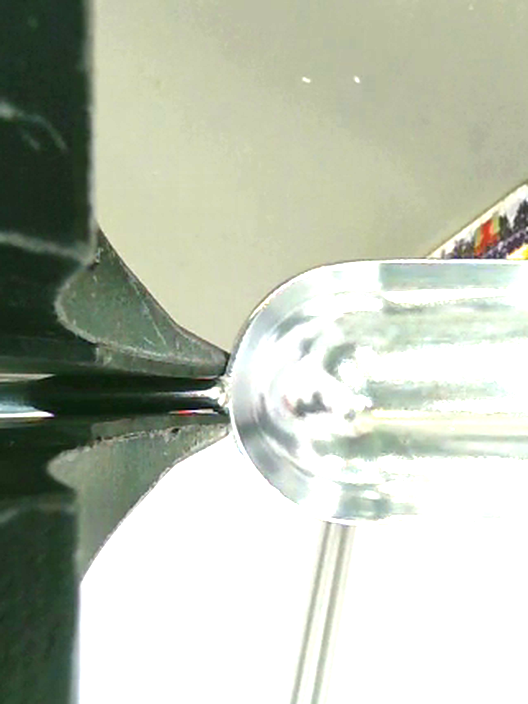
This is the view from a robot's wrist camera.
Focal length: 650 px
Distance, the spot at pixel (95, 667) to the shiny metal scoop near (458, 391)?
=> ~51.4 centimetres.
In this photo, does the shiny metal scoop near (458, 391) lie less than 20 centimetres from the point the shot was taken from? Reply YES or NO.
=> YES.
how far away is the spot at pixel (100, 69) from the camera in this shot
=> ~40.3 centimetres.
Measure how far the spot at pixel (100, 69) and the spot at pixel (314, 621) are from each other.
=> ~54.8 centimetres.
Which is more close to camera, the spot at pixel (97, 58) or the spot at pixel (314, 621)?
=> The spot at pixel (97, 58).
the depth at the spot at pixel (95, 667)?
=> ~52.3 centimetres.
